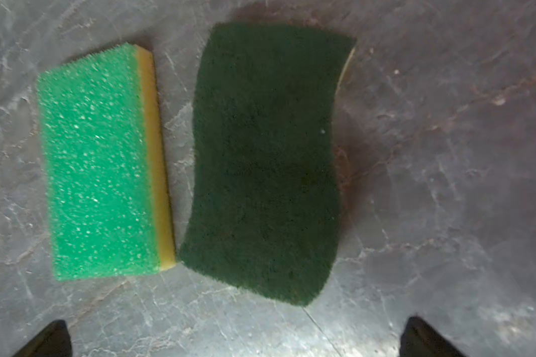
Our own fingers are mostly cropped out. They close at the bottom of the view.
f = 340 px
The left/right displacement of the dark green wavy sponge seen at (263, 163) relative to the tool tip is 16 mm right.
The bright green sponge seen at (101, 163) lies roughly 119 mm from the fingertips.
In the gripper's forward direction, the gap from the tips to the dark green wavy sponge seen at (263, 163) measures 66 mm.
